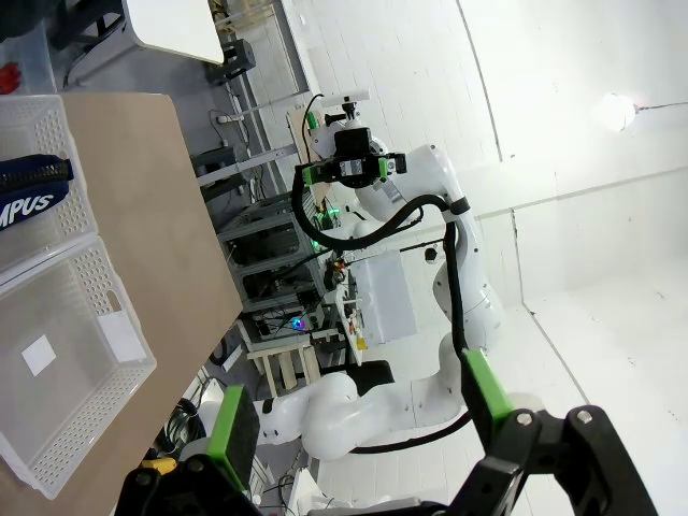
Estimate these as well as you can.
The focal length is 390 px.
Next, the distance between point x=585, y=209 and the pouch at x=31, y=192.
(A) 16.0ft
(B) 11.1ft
A
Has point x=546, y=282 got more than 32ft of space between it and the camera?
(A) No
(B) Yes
A
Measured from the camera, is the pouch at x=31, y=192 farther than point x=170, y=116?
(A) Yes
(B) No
B
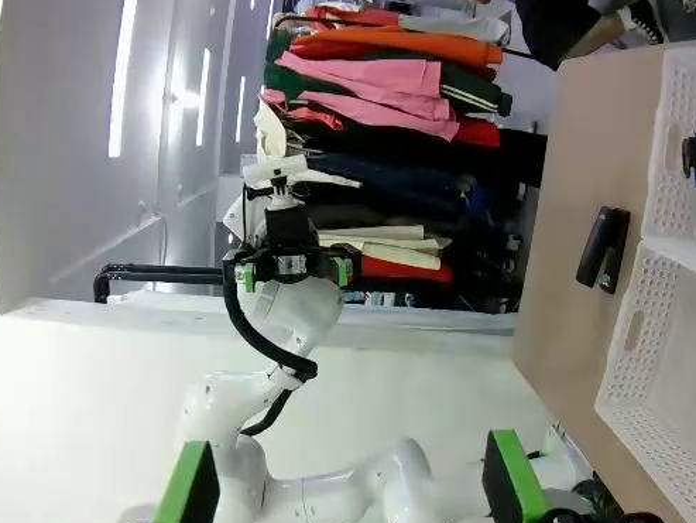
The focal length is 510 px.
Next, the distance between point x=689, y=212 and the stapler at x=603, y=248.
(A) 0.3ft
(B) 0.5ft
B
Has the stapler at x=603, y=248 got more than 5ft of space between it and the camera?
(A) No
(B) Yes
A
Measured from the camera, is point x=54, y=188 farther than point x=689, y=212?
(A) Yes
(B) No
A
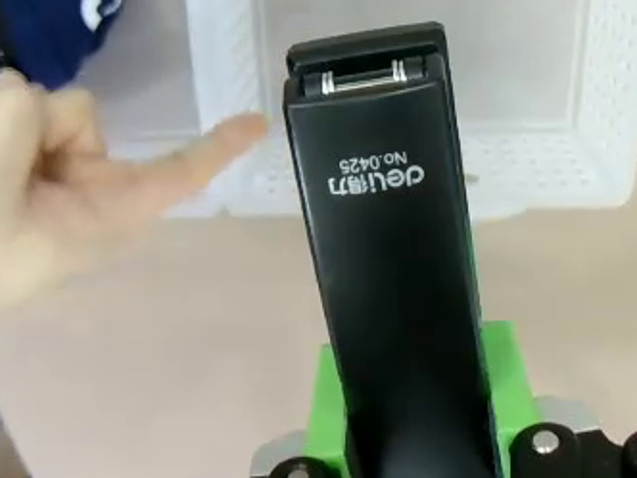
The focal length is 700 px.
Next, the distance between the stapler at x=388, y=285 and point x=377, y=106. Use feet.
0.1ft
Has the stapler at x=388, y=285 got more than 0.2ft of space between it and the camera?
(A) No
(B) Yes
B
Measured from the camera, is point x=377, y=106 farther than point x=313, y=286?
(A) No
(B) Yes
A
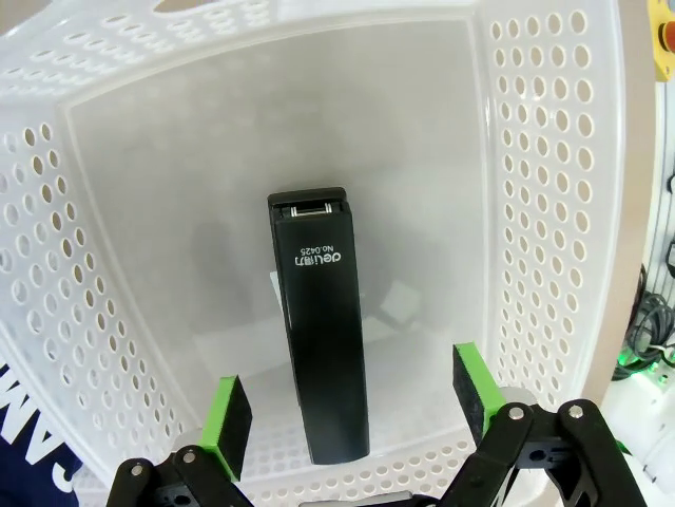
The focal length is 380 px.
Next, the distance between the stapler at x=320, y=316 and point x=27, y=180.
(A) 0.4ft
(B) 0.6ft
A
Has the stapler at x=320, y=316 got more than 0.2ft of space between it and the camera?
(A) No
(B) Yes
B
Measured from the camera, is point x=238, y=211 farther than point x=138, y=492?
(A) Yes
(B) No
A
